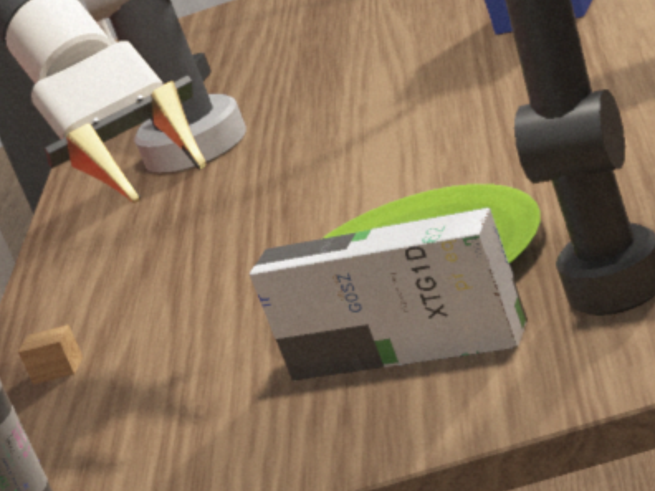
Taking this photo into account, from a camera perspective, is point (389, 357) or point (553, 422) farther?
point (389, 357)

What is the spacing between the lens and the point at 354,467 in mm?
1154

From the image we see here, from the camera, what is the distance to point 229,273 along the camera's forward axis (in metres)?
1.482

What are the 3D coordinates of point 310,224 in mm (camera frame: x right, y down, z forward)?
(-14, -17, 1516)

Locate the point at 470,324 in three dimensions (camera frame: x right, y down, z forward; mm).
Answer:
(93, 52, 1218)

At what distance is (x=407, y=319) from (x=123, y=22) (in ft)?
1.878

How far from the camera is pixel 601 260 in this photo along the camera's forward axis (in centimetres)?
120.8

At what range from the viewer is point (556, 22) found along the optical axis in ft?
3.808

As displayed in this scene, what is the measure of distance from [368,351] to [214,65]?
792mm

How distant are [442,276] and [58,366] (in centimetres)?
35.2

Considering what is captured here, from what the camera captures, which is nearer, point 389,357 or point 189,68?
point 389,357

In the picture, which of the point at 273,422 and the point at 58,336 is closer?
the point at 273,422

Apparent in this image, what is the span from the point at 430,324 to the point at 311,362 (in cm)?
9.3

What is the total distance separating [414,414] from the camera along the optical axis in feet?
3.892

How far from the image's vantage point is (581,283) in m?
1.207

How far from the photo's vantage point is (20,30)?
1.268m

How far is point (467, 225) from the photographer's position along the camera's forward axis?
3.931 ft
